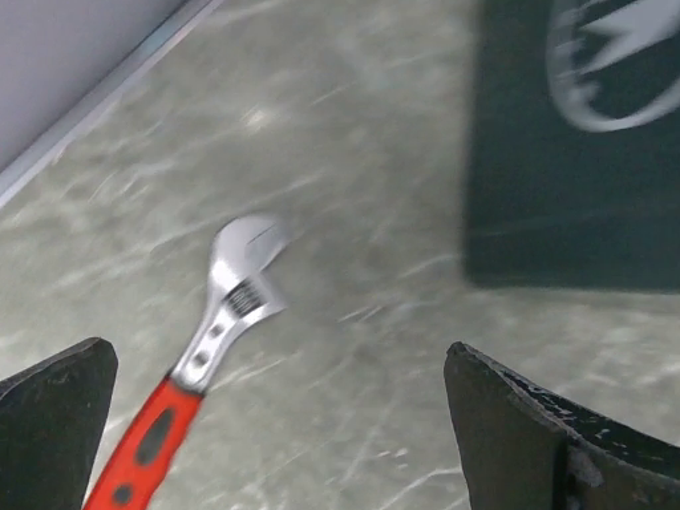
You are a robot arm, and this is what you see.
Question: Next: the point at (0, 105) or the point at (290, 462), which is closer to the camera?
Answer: point at (0, 105)

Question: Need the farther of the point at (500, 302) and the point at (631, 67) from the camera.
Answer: point at (500, 302)

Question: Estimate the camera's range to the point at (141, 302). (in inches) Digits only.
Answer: 14.4

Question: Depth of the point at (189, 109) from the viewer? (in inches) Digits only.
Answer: 15.3

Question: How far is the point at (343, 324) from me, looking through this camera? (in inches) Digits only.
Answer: 15.9

